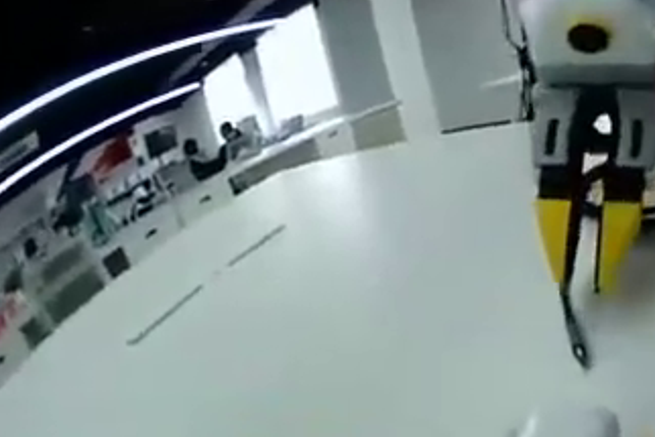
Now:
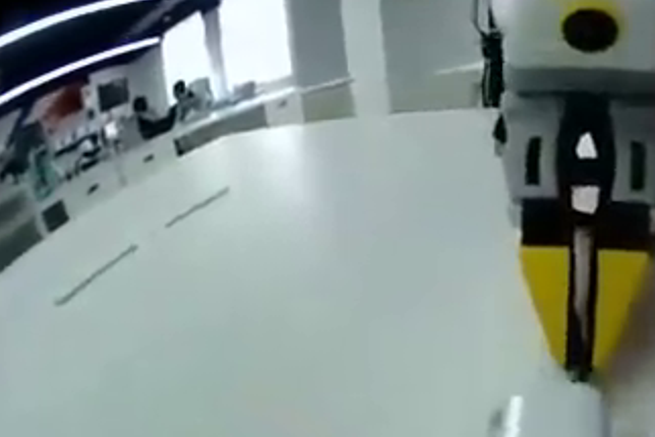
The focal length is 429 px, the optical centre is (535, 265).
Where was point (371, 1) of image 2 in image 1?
[405, 24]
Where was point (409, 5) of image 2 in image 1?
[445, 23]
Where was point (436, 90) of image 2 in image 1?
[485, 104]
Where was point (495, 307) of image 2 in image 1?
[539, 316]
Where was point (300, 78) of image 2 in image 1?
[346, 106]
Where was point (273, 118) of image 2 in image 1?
[325, 149]
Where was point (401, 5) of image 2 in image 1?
[436, 24]
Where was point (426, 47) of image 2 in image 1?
[467, 63]
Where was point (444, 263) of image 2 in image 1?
[492, 278]
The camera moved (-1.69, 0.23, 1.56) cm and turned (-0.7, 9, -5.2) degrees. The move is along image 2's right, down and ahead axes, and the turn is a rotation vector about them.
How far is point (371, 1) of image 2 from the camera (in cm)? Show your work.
In image 1: (405, 24)
Lens distortion: too large to triangulate
Depth by eye ≈ 385.8 cm
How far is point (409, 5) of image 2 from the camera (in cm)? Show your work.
In image 1: (445, 23)
Lens distortion: too large to triangulate
Depth by eye ≈ 434.3 cm
